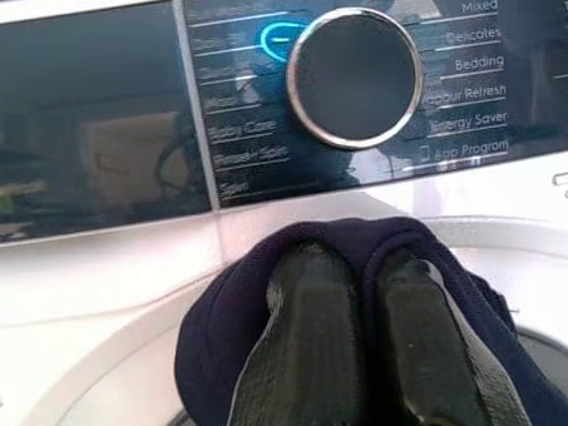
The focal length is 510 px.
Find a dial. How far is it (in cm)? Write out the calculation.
Position in the image: (354, 77)
Edge pixels: (354, 8), (354, 149)
Apparent span = 149 − 8 = 141 px
True span ≈ 5.4 cm
Depth = focal length × true span ÷ apparent span = 510 × 5.4 ÷ 141 = 19.5 cm
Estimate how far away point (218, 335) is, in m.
0.111
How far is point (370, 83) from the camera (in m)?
0.206
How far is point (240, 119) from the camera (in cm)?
20.6
